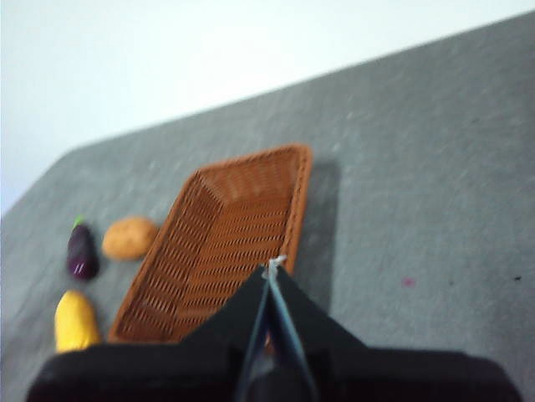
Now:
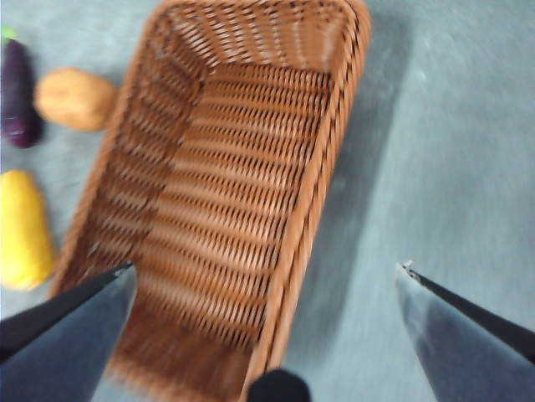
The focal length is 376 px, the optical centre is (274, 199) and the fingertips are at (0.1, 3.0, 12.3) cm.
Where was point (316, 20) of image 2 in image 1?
[283, 161]
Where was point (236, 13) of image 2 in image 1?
[238, 168]
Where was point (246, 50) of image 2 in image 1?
[244, 187]
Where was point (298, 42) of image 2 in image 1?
[274, 176]
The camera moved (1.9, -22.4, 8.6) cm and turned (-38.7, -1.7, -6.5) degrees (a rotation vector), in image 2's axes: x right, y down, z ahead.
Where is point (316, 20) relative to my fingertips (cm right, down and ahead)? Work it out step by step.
Same point in image 1: (283, 161)
Lens distortion: small
With the camera's turn undone = (283, 161) rotated by (38.7, 1.7, 6.5) degrees = (325, -167)
Disparity in y = -167 - 20 = -187 px
Pixels from centre = -167 - 199 = -366 px
Depth = (focal length * move down - pixels from centre * move ahead) / disparity = (376 * (-22.4) - (-366) * 8.6) / (-187) = (-8422.4 - (-3147.6)) / (-187) = -5274.8 / (-187) = 28.2 cm
Right of the camera = (x - centre x) * depth / focal length = (316 - 274) * 28.2 / 376 = 3.1 cm
Down from the camera = (y - centre y) * depth / focal length = (20 - 199) * 28.2 / 376 = -13.4 cm
From the fingertips = (right, down, depth) - fingertips = (3.1, -13.4, 28.2) - (0.1, 3.0, 12.3) = (3.0, -16.4, 15.9) cm
Would the fingertips close on that exact spot? no
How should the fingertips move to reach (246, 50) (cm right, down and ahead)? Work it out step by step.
Same point in image 1: (244, 187)
Lens distortion: small
With the camera's turn undone = (244, 187) rotated by (38.7, 1.7, 6.5) degrees = (268, -126)
Disparity in y = -126 - 50 = -176 px
Pixels from centre = -126 - 199 = -325 px
Depth = (focal length * move down - pixels from centre * move ahead) / disparity = (376 * (-22.4) - (-325) * 8.6) / (-176) = (-8422.4 - (-2795)) / (-176) = -5627.4 / (-176) = 32.0 cm
Right of the camera = (x - centre x) * depth / focal length = (246 - 274) * 32.0 / 376 = -2.4 cm
Down from the camera = (y - centre y) * depth / focal length = (50 - 199) * 32.0 / 376 = -12.7 cm
From the fingertips = (right, down, depth) - fingertips = (-2.4, -12.7, 32.0) - (0.1, 3.0, 12.3) = (-2.5, -15.7, 19.7) cm
Would the fingertips close on that exact spot? no
